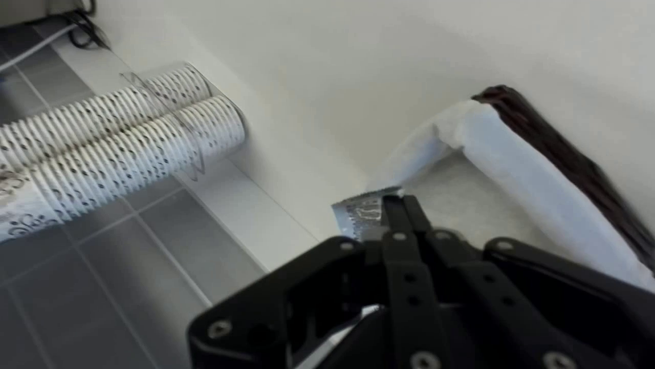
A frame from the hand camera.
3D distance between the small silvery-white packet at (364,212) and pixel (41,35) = 129.1cm.
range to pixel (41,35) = 106.1cm.
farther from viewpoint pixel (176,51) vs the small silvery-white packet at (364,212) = Pixel (176,51).
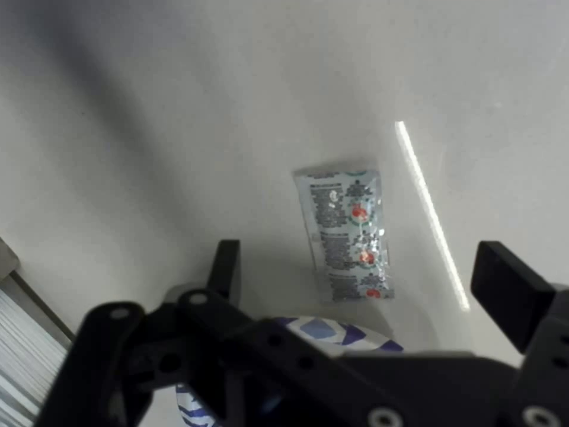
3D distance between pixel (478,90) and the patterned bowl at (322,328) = 11.9cm.
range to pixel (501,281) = 14.2cm.
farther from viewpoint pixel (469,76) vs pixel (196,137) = Pixel (196,137).
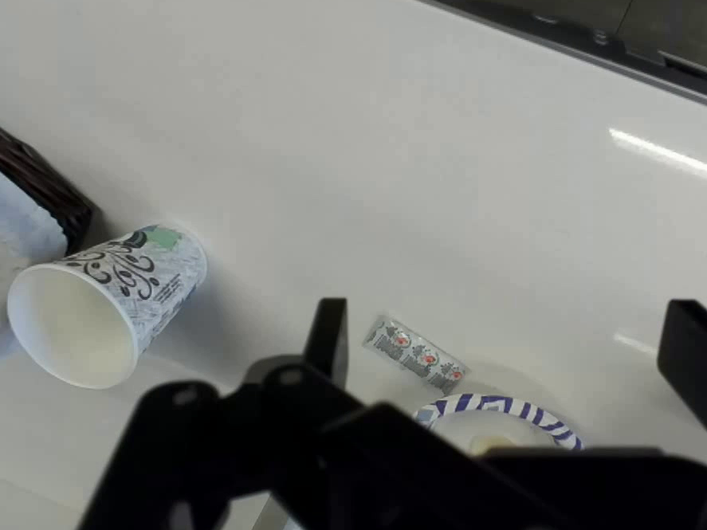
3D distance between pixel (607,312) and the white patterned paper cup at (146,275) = 30.8cm.
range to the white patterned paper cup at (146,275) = 39.1cm.
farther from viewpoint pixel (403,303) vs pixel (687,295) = Pixel (403,303).
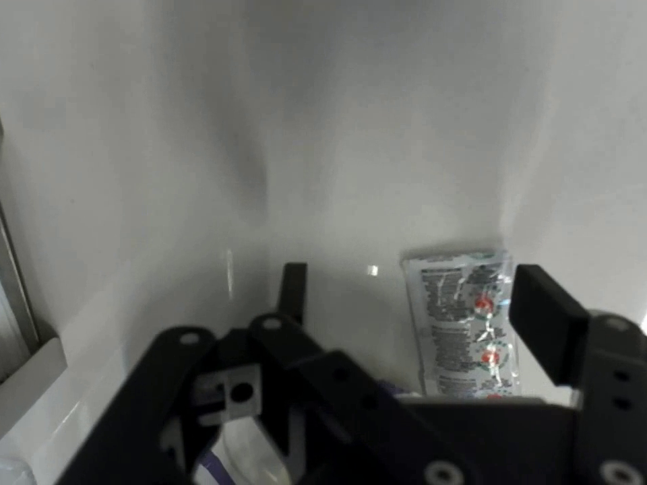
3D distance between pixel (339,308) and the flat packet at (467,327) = 5.0cm.
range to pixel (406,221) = 17.9cm.
